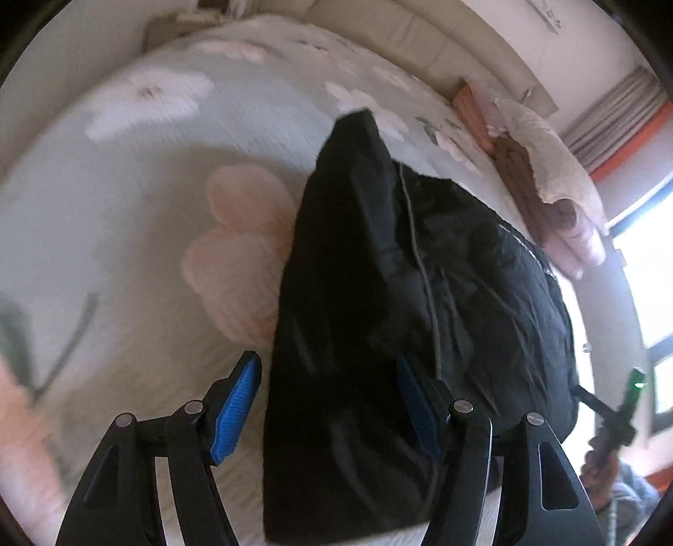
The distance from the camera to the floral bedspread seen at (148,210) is 15.5 cm.
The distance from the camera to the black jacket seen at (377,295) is 13.1 cm.
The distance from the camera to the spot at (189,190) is 17.8 cm.
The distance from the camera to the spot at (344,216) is 15.0 cm.
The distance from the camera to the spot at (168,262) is 15.1 cm.
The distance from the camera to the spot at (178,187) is 17.4 cm.
